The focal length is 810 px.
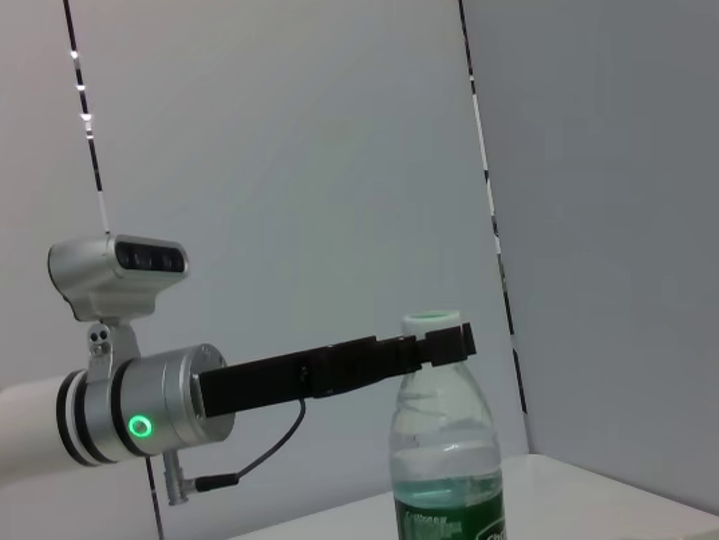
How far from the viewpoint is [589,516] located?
0.693 m

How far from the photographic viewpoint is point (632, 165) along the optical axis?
0.687m

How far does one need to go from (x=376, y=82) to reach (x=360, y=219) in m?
0.149

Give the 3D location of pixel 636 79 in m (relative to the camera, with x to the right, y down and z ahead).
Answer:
(0.229, -0.157, 0.668)

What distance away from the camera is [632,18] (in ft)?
2.175

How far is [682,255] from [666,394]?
12.6 cm

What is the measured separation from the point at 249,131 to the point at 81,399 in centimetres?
42.8

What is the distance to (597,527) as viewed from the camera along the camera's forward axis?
0.667 meters

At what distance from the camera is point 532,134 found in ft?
2.690

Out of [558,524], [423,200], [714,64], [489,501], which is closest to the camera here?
[489,501]

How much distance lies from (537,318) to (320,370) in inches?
18.85

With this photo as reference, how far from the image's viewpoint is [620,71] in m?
0.686

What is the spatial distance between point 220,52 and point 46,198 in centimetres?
22.2

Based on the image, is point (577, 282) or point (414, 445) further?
point (577, 282)

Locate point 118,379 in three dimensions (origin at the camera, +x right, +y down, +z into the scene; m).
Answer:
(-0.135, 0.062, 0.463)

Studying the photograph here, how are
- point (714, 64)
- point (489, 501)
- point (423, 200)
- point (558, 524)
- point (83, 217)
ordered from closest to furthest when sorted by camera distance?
1. point (489, 501)
2. point (714, 64)
3. point (558, 524)
4. point (83, 217)
5. point (423, 200)

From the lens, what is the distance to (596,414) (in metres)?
0.790

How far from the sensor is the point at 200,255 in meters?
0.812

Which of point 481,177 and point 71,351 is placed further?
point 481,177

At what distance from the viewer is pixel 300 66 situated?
0.849 m

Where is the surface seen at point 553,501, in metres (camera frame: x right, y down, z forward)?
(0.177, 0.212, 0.740)

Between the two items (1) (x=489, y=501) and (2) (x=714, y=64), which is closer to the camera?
(1) (x=489, y=501)

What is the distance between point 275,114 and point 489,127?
237 mm
